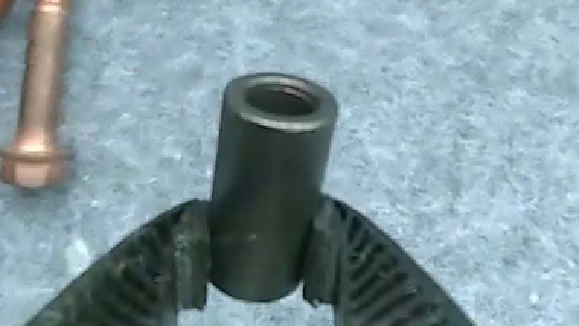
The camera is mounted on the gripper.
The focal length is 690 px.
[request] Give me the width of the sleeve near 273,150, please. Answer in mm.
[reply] 18 millimeters
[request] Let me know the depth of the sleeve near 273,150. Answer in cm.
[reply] 10.6 centimeters
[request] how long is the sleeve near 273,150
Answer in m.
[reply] 0.040 meters
